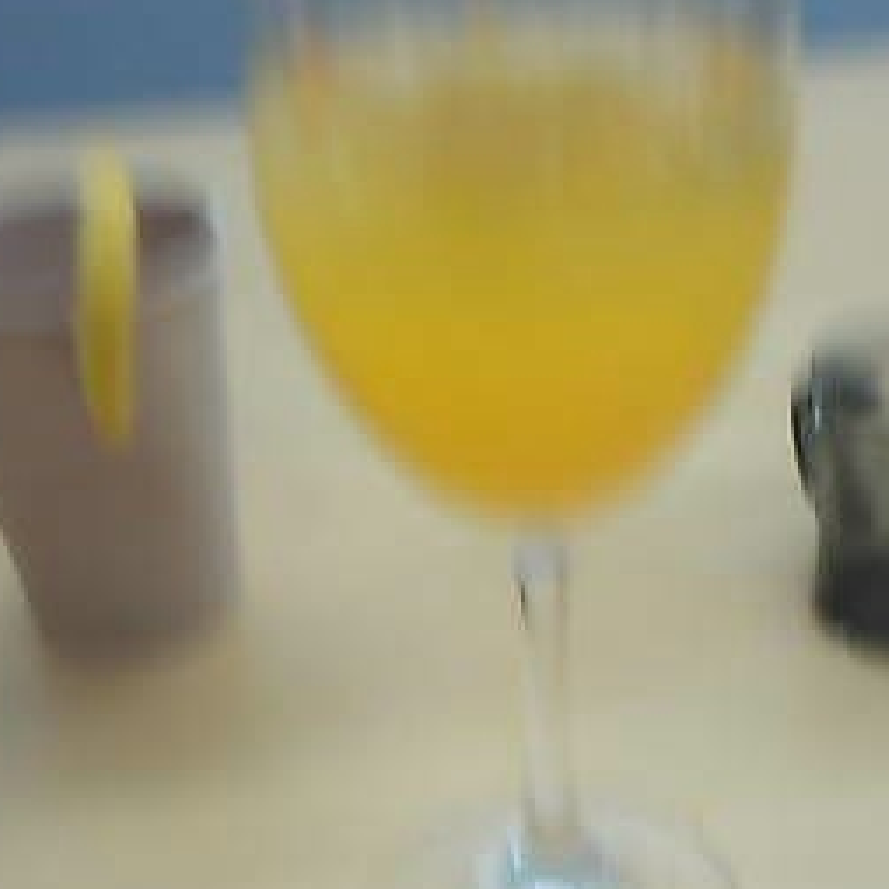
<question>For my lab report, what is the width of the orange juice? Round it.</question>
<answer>approximately 7 centimeters</answer>
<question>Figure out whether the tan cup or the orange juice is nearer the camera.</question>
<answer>the orange juice</answer>
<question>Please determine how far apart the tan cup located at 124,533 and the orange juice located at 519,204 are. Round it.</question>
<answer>approximately 19 centimeters</answer>
